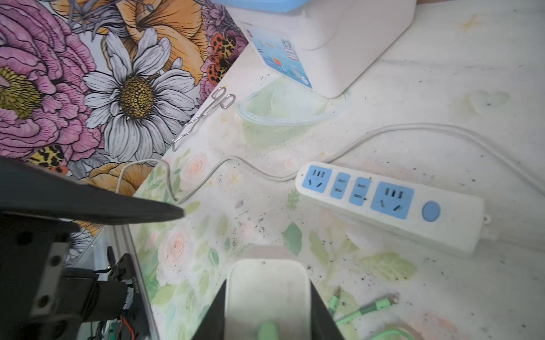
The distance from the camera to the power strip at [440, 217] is 18.6 cm.
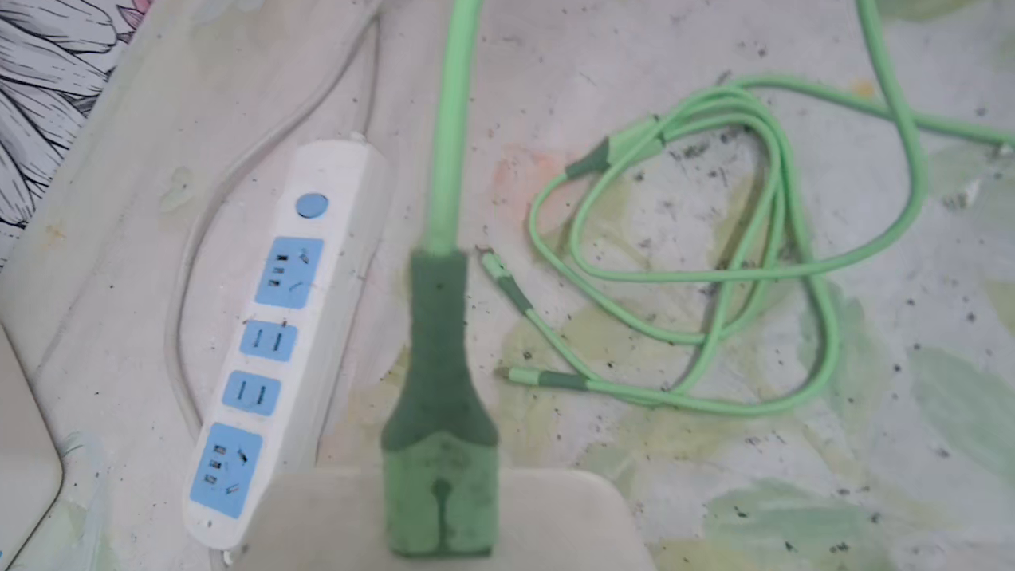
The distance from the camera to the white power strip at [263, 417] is 24.5 cm.
